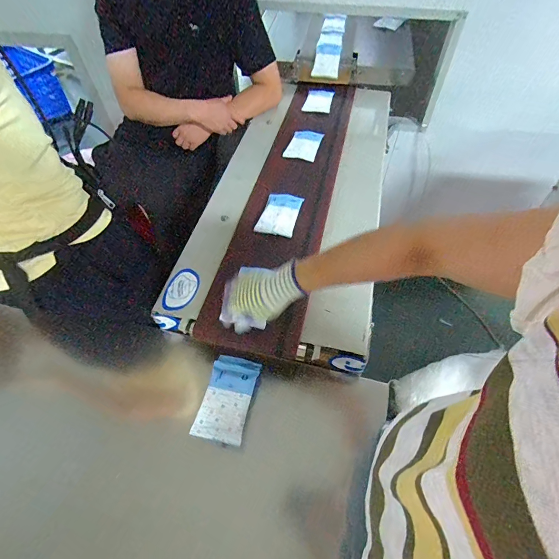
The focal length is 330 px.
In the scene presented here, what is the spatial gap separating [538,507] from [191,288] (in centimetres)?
59.9

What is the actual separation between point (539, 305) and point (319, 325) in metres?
0.430

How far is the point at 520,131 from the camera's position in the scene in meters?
1.194

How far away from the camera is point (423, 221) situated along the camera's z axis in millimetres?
406

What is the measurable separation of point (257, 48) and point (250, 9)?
0.096 meters

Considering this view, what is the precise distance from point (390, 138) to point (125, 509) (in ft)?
4.997

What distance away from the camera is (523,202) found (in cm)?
148.9

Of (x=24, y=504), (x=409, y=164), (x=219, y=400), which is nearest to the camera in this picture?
(x=219, y=400)

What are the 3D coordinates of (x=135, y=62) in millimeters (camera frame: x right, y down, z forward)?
(-421, -634, 971)

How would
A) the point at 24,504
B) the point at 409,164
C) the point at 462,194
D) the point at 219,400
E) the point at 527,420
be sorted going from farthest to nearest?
the point at 462,194, the point at 409,164, the point at 24,504, the point at 219,400, the point at 527,420

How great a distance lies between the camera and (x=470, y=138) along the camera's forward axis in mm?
1276

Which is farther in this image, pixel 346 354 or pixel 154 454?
pixel 154 454

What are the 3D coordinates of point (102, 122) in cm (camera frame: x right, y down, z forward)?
(-76.2, -67.8, 143.2)

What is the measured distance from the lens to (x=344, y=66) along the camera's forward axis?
43.07 inches

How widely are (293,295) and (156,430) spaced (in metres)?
0.762

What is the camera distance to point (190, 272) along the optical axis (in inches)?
27.59

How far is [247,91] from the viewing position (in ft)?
3.302

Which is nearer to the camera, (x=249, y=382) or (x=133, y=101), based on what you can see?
(x=249, y=382)

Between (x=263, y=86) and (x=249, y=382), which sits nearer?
(x=249, y=382)

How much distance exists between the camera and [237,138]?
1.090m

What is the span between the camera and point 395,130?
125.7cm

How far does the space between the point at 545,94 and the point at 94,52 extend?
152.2 centimetres

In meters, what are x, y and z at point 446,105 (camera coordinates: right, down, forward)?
(0.570, -0.593, 1.131)
